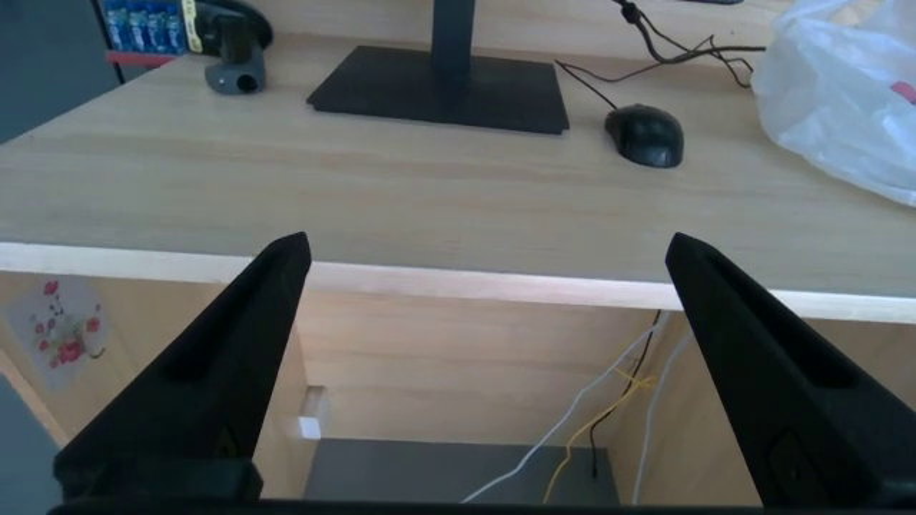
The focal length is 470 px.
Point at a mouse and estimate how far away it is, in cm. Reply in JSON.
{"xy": [644, 129], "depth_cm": 35.0}
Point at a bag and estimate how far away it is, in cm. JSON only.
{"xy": [835, 77], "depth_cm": 35.3}
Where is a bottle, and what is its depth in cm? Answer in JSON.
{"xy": [122, 42], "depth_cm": 113.9}
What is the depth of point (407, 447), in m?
1.052
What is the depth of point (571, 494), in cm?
100.7
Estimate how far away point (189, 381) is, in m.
0.080
